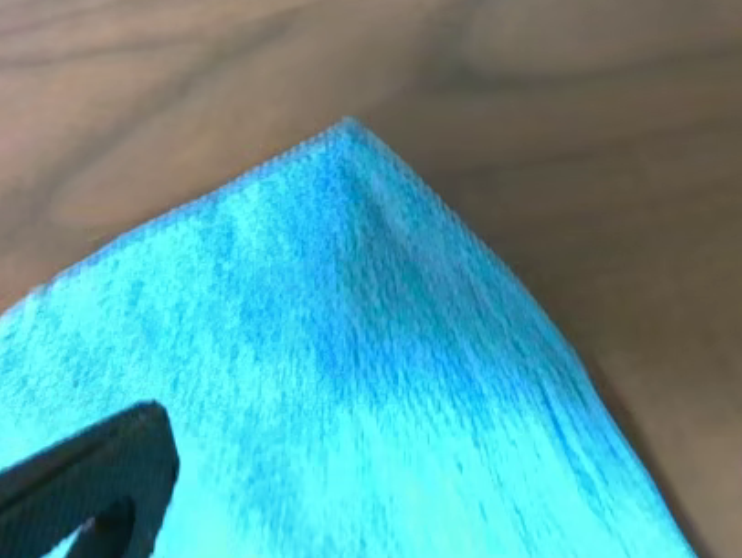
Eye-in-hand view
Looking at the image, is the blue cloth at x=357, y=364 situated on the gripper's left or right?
That's left.

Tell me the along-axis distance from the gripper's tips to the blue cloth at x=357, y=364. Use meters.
About 0.058 meters, forward only.

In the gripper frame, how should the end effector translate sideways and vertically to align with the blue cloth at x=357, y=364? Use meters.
Go 0.026 meters left and 0.025 meters down.

